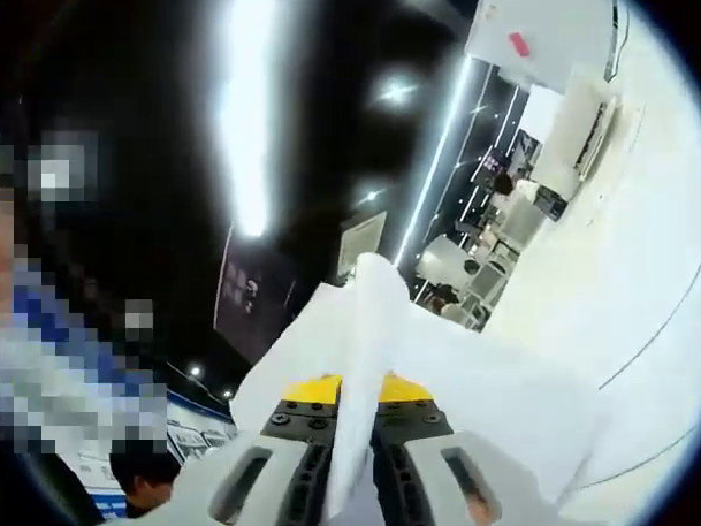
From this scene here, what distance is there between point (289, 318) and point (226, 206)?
69.47 inches

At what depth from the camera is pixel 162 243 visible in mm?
1769

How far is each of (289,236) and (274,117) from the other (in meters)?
1.49

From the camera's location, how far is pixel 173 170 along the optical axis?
4.867 ft

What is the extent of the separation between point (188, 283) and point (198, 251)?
1.386 ft

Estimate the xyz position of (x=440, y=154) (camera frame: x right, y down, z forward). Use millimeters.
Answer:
(1604, -1960, 3840)

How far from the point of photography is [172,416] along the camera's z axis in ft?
5.89

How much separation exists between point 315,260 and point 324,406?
11.717ft

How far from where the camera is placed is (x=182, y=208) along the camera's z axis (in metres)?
1.75

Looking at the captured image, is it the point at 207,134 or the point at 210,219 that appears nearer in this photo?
the point at 207,134

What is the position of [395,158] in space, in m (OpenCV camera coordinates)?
(0.665, -1.574, 3.348)

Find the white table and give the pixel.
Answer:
[631,276]

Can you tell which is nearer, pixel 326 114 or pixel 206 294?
pixel 326 114

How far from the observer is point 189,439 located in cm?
174.5

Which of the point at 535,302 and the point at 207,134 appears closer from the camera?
the point at 535,302

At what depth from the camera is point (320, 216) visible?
3124 millimetres

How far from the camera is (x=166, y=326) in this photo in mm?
2234

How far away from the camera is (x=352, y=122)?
2.45 m
